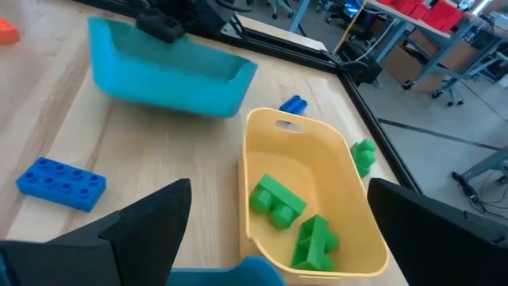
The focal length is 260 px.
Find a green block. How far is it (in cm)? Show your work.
Location: (272, 199)
Opposite edges: (254, 188), (296, 218)
Size in pixels = sqrt((296 - 254)^2 + (218 - 188)^2) = 52 px
Actual size ≈ 5.9 cm
Distance from the camera = focal length * actual size / size in pixels = 260 * 5.9 / 52 = 29.5 cm
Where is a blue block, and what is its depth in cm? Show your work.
Location: (55, 182)
Opposite edges: (55, 202), (66, 165)
Size in pixels = sqrt((66 - 55)^2 + (202 - 165)^2) = 39 px
Actual size ≈ 3.5 cm
Distance from the camera = focal length * actual size / size in pixels = 260 * 3.5 / 39 = 23.3 cm
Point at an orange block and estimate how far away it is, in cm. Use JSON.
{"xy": [9, 32], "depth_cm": 34.1}
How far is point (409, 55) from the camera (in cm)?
324.0
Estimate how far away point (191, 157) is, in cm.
33.1
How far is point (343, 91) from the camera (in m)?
0.630
